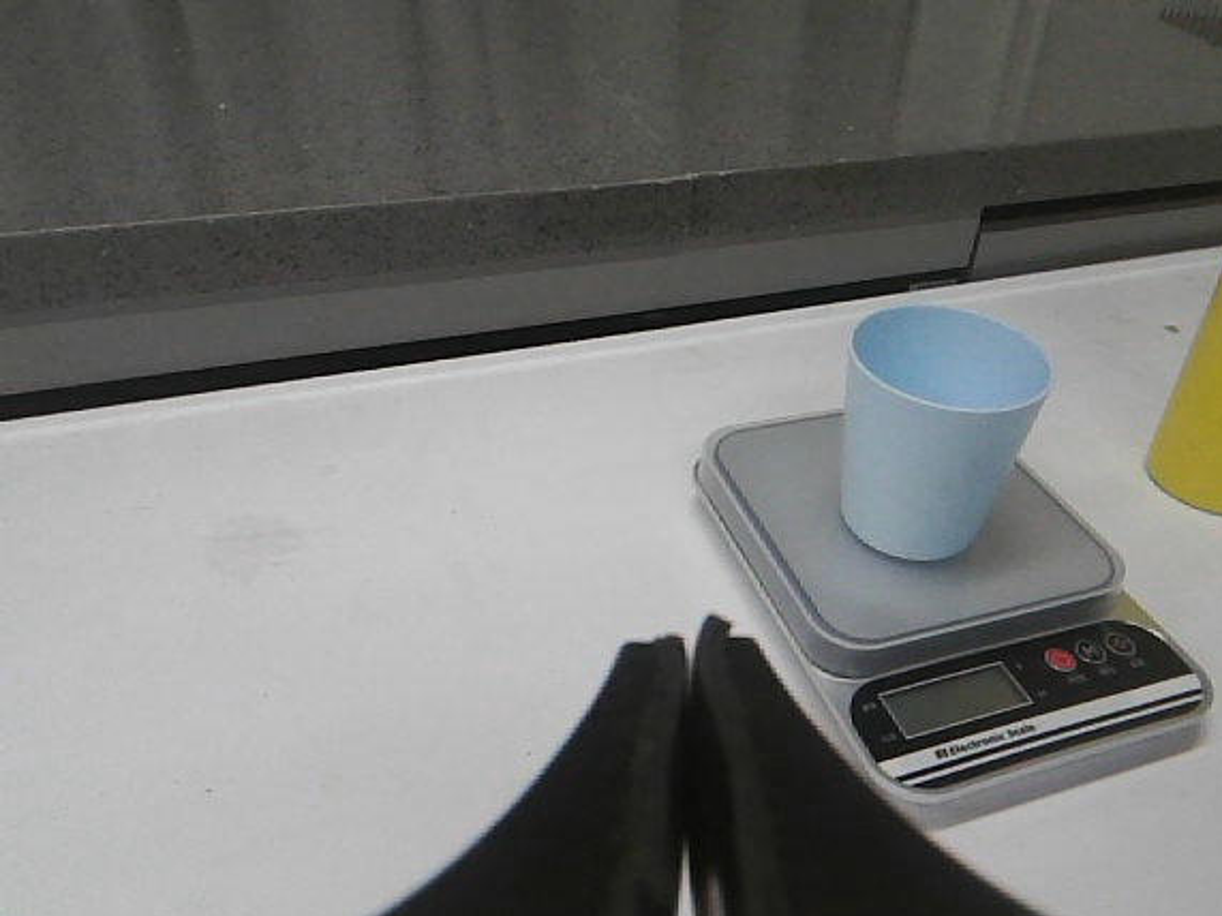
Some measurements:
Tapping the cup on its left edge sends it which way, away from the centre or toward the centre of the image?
Away from the centre.
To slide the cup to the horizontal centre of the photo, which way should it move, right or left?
Left.
